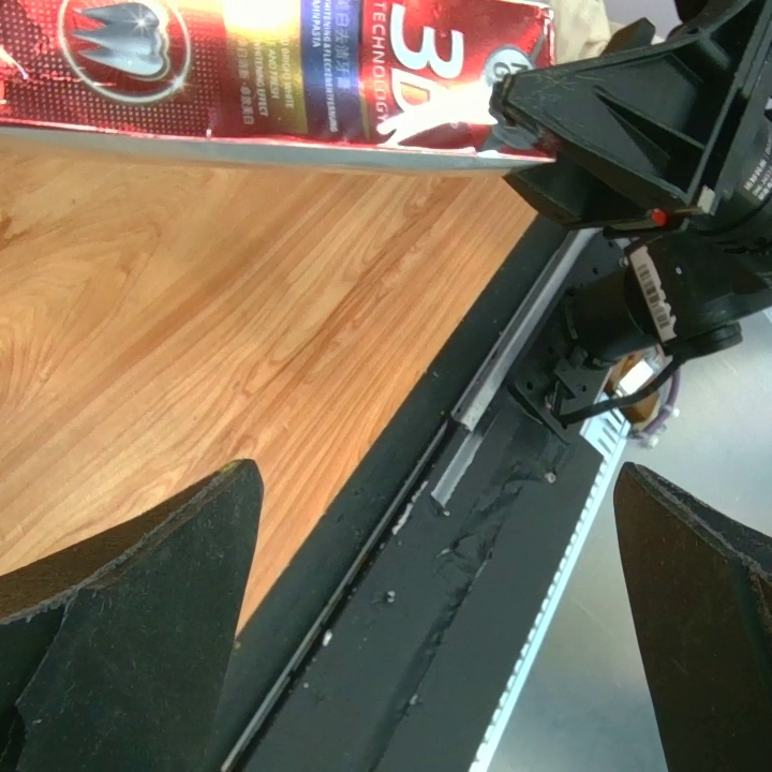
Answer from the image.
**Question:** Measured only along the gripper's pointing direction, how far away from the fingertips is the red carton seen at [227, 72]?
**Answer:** Close to 0.131m.

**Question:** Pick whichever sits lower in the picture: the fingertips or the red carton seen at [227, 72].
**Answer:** The fingertips are lower in the picture.

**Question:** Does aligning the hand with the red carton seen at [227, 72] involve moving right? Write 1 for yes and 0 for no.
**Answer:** 0

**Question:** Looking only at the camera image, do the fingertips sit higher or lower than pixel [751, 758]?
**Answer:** In the camera image, the fingertips appear higher than pixel [751, 758].

